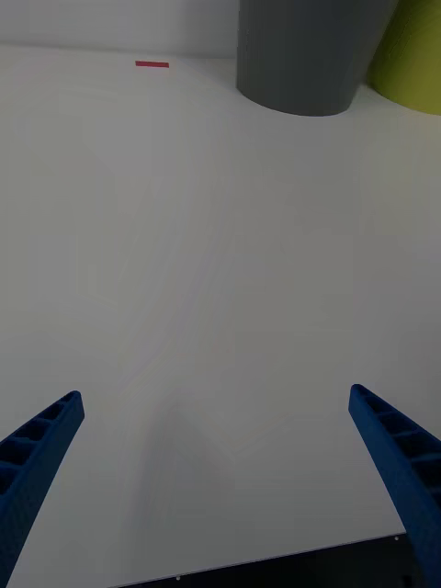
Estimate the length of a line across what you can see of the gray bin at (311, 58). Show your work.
Physical size ~ 15.6 cm
Edges: (238, 57), (371, 57)
Size in pixels = 371 - 238 = 133 px
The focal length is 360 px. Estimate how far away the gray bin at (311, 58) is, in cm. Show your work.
Distance from the camera = focal length * physical size / size in pixels = 360 * 15.6 / 133 = 42.2 cm
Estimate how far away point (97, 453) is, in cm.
17.5
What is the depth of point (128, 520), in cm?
15.9
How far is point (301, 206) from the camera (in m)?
0.318
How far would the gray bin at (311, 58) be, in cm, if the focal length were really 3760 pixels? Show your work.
Distance from the camera = focal length * physical size / size in pixels = 3760 * 15.6 / 133 = 441.0 cm
